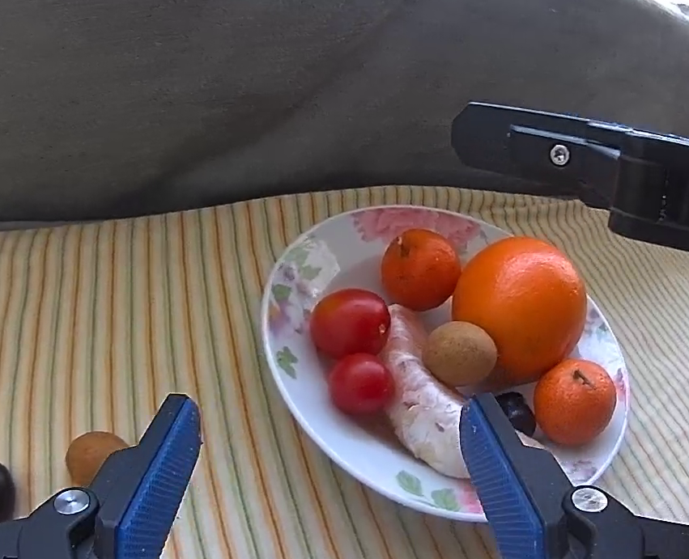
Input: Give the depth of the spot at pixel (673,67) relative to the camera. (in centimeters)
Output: The depth is 32.7 cm.
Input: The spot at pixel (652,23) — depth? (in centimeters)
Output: Roughly 29.4 cm from the viewpoint.
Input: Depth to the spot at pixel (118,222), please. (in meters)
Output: Estimated at 0.251 m.
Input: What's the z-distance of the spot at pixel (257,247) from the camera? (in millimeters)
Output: It's about 268 mm away.
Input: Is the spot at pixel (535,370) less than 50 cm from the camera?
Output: yes
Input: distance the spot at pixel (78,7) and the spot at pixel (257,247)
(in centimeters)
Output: Estimated: 15.5 cm.
